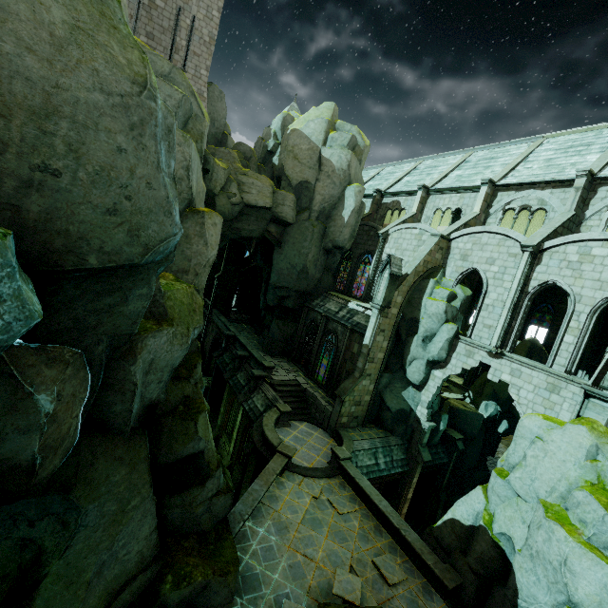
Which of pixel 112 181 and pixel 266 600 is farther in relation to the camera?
pixel 266 600

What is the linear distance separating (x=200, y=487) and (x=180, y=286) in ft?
22.7

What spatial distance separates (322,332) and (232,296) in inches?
721

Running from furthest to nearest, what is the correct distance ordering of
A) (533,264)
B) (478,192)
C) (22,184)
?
1. (478,192)
2. (533,264)
3. (22,184)

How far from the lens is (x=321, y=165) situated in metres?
26.1

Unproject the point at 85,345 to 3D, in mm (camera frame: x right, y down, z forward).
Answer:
(-4693, 889, 6543)

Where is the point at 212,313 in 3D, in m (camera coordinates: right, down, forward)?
(-11.86, 1.29, 39.31)

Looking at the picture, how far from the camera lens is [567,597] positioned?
8.52m

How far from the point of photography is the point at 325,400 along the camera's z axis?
2309cm

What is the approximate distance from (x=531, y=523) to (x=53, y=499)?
46.6 feet

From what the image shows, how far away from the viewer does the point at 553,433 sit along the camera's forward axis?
1120 centimetres

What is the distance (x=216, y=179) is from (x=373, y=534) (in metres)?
21.2

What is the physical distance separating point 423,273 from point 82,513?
69.0 ft

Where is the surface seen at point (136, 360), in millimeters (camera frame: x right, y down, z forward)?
(-4486, 1512, 8133)

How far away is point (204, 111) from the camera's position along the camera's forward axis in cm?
1523

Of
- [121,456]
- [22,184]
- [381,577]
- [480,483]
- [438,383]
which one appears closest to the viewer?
[22,184]

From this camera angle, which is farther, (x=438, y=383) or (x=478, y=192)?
(x=478, y=192)

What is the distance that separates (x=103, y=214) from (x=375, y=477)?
21.1 metres

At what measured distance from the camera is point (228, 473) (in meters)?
12.8

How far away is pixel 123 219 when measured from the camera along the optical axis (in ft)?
17.7

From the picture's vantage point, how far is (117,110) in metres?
4.60

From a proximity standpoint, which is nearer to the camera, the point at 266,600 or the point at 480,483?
the point at 266,600

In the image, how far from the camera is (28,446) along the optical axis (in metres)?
5.34
